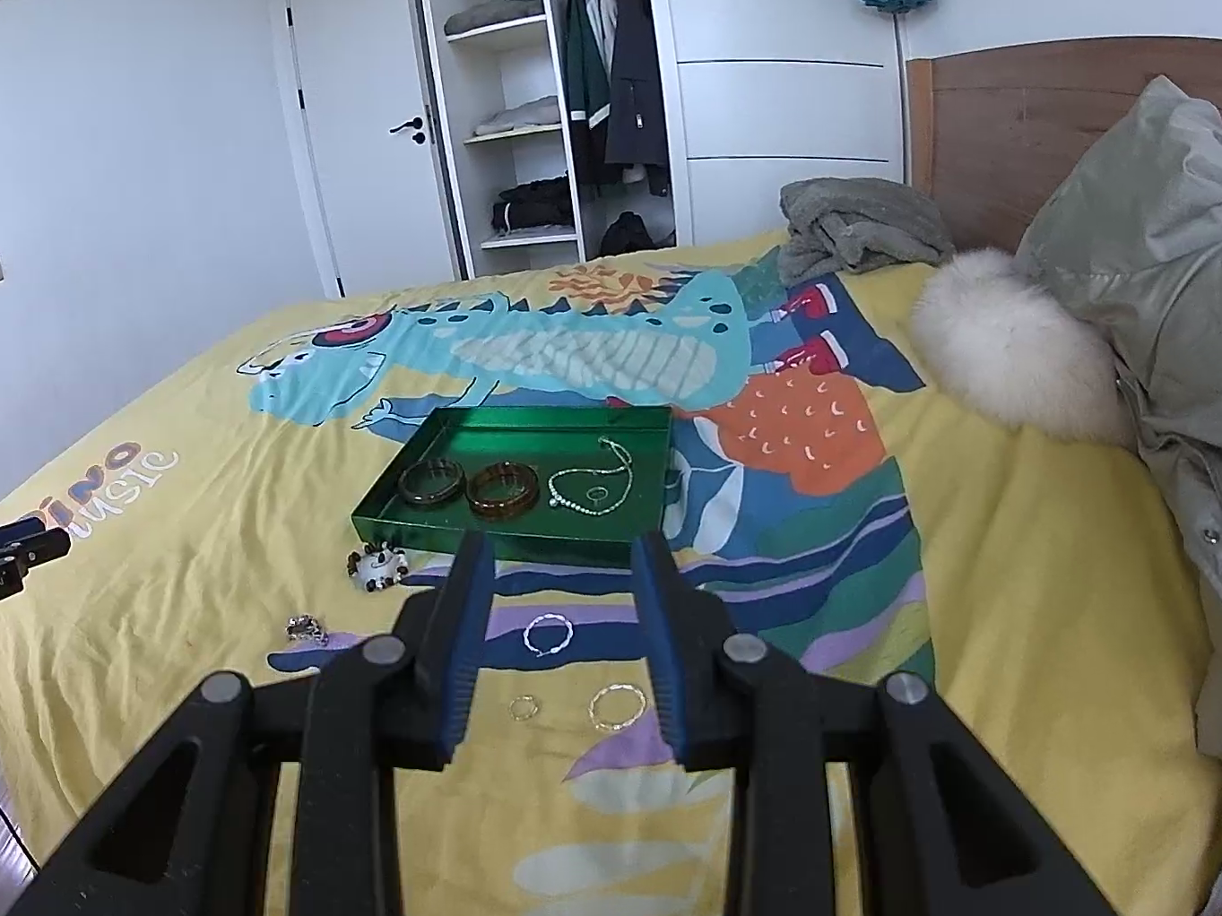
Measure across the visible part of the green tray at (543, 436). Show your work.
True span ≈ 31.3 cm
Edges: (372, 487), (666, 487)
Span in the image = 666 − 372 = 294 px
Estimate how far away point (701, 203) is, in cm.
155.8
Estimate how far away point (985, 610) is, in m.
0.23
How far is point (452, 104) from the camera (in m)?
1.62
